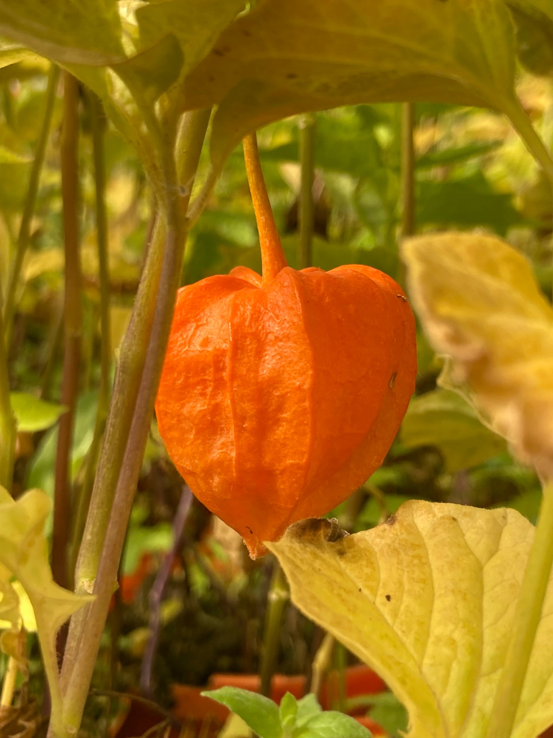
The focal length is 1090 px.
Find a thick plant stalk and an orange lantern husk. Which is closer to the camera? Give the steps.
Thick plant stalk: at (70, 330), depth ≈ 32.9 cm
Orange lantern husk: at (282, 384), depth ≈ 21.3 cm
Comparison: 21.3 < 32.9
Closer to the camera: orange lantern husk
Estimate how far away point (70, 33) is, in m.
0.20
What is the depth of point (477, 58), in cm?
21.1
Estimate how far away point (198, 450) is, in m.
0.22
